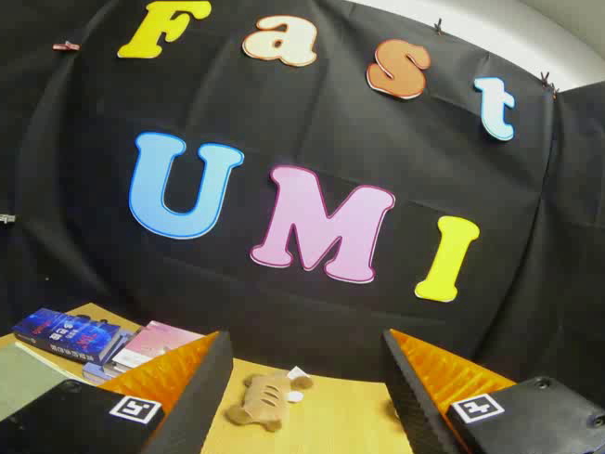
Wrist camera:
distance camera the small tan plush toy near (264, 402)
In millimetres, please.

536

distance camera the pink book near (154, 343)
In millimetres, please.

615

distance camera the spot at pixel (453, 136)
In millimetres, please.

820

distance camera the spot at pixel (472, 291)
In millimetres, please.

839

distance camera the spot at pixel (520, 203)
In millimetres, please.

823

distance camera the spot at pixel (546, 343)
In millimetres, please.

643

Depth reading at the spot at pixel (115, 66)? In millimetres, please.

851

